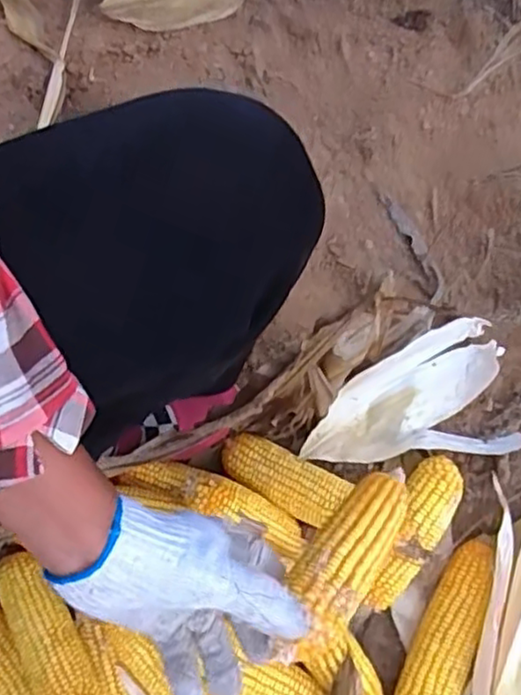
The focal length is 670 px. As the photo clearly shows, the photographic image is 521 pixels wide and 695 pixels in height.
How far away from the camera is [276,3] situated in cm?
91.4

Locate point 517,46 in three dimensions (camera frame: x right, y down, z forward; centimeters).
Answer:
(30.5, -36.0, 80.8)

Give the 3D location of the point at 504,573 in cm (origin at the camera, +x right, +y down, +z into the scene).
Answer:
(22.6, 20.9, 65.8)

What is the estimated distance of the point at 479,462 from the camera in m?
0.71

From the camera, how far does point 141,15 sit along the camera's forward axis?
801 mm

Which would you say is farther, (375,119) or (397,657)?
(375,119)

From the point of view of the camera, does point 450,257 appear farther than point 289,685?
Yes

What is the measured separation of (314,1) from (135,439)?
665mm

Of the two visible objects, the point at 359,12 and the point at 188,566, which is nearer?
the point at 188,566

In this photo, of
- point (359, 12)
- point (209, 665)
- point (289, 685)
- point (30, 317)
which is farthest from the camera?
point (359, 12)

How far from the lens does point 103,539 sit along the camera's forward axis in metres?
0.36

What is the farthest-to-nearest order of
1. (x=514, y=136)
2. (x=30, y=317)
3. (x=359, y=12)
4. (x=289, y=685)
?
(x=359, y=12)
(x=514, y=136)
(x=289, y=685)
(x=30, y=317)

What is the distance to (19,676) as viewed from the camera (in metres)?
0.62

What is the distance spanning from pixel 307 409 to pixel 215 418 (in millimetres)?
120

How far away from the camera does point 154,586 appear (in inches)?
14.13

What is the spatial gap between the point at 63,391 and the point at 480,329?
1.518 feet

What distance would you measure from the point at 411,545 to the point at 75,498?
363 mm

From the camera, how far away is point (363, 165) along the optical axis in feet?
2.52

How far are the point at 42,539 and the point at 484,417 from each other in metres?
0.50

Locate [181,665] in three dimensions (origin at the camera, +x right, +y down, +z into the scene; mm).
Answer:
(-48, 190, 412)

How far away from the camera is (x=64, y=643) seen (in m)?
0.61

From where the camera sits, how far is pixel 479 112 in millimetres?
816

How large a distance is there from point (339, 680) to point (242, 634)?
204mm
